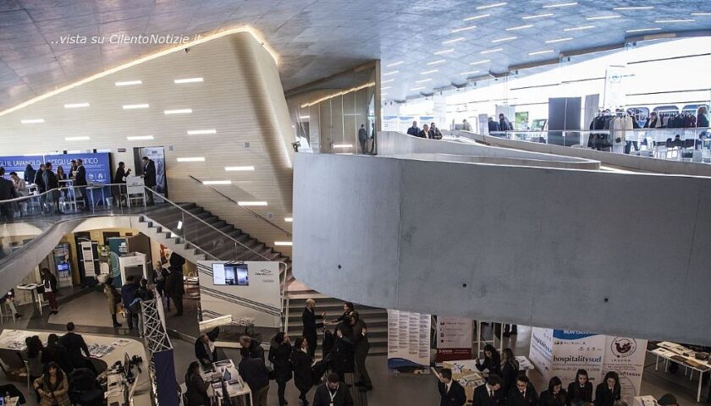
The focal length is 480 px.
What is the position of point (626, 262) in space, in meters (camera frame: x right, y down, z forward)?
(2.83, 0.62, 4.96)

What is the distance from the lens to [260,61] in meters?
16.8

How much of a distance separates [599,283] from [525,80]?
2617cm

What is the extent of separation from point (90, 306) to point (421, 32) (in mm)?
14964

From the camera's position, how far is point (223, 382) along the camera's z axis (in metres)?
8.29

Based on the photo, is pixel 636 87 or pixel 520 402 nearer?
pixel 520 402

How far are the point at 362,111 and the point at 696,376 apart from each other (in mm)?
19657

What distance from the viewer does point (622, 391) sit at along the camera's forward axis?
932cm

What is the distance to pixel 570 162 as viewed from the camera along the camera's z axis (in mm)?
6453

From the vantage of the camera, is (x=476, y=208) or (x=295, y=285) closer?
(x=476, y=208)

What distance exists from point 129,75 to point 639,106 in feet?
68.1

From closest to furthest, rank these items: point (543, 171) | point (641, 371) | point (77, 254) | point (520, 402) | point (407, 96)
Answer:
point (543, 171) → point (520, 402) → point (641, 371) → point (77, 254) → point (407, 96)

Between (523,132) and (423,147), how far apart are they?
559 centimetres

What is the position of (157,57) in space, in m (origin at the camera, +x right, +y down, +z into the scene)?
(-6.89, -5.04, 16.50)

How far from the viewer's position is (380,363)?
11688mm

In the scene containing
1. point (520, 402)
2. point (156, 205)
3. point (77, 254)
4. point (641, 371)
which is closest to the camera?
point (520, 402)

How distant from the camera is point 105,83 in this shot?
16828 millimetres

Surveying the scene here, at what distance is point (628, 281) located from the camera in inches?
196

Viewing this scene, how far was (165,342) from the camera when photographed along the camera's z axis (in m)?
8.85

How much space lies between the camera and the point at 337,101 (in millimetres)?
28125

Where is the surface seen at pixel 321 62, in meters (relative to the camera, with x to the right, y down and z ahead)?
(-1.65, -6.77, 22.84)

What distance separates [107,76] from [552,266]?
55.0 feet

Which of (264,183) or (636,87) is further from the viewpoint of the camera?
(636,87)
